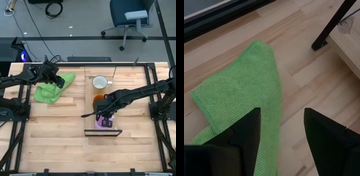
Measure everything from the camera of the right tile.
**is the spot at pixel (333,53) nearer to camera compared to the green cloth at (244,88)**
No.

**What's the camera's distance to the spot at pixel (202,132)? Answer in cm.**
Depth: 17.6 cm.

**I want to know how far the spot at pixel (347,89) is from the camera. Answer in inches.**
About 10.3 in.

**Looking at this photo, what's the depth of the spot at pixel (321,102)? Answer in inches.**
Approximately 9.6 in.

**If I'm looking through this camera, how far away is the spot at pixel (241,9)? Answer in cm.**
About 25.5 cm.

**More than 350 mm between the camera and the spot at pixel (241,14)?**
No.

